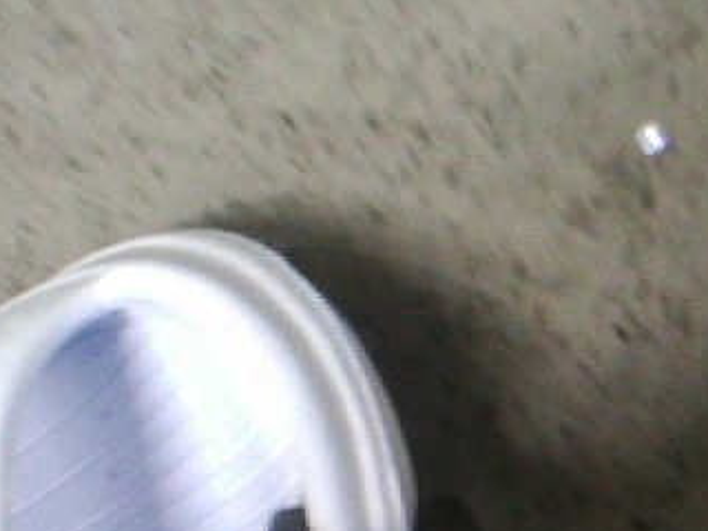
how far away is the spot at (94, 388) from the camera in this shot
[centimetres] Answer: 16 cm
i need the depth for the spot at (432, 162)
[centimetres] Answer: 15 cm
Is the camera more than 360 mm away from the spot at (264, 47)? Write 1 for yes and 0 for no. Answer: 0
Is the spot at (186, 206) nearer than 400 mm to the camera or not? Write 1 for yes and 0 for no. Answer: 1
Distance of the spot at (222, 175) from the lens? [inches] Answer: 7 in
